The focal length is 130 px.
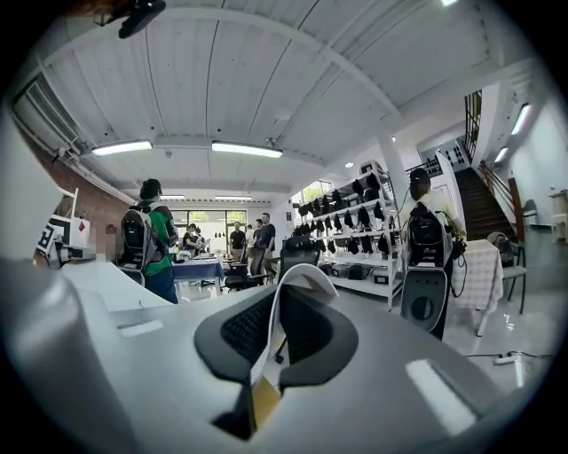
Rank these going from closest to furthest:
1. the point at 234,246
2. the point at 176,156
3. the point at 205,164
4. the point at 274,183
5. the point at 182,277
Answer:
the point at 182,277, the point at 176,156, the point at 205,164, the point at 234,246, the point at 274,183

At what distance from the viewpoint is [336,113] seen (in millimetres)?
1725

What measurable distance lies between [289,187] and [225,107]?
3.388 m

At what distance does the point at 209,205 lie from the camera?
477.4 centimetres

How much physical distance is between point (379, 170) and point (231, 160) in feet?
9.531

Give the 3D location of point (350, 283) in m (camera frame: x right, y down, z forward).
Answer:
(1.131, 1.032, 2.051)

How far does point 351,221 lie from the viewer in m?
1.931

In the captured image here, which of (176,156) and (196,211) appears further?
(196,211)

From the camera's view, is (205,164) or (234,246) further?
(234,246)

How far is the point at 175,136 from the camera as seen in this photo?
169.6 centimetres

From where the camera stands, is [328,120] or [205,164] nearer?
[328,120]

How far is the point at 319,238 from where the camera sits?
2600 mm

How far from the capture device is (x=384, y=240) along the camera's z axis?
4.833ft

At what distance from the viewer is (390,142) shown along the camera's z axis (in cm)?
167.7

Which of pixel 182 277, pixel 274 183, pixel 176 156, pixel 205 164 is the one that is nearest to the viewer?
pixel 182 277

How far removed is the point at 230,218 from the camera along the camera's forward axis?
505.4 centimetres

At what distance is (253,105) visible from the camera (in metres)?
1.493

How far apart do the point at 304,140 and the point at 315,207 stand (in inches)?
54.56

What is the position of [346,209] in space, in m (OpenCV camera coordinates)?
(1.012, -0.219, 2.051)

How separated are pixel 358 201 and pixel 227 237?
15.363 feet

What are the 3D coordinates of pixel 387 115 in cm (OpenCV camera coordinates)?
(178.6, -186.1, 159.1)

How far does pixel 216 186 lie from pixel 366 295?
4.458m

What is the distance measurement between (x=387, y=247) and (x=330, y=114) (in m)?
2.156
